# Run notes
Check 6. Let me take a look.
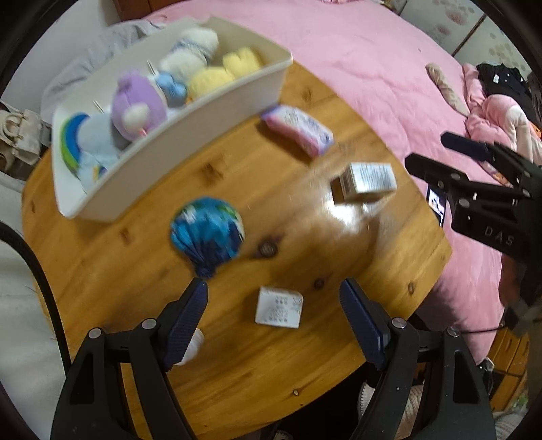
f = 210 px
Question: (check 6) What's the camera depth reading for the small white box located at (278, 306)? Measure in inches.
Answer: 7.1in

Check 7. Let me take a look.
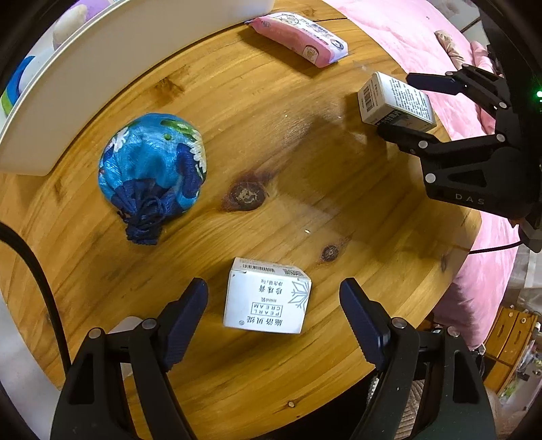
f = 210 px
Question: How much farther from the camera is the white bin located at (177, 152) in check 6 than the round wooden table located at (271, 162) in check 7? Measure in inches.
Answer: 2.4in

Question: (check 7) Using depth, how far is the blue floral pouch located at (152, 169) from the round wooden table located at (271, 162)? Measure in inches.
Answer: 3.1in

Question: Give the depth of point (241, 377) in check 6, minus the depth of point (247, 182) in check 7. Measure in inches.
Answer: 2.4in

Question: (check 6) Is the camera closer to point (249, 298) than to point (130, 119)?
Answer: no

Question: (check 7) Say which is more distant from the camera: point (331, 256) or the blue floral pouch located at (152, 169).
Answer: point (331, 256)

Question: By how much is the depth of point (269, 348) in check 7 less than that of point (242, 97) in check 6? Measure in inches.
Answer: 1.9in

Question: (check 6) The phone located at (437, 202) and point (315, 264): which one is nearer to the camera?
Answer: point (315, 264)

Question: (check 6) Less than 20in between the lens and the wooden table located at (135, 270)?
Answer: yes

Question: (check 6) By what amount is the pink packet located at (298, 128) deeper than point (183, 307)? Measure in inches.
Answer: 5.3in

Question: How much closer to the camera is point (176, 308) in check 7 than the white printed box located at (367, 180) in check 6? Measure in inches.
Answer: 4.9in

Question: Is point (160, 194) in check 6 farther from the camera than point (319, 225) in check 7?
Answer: yes

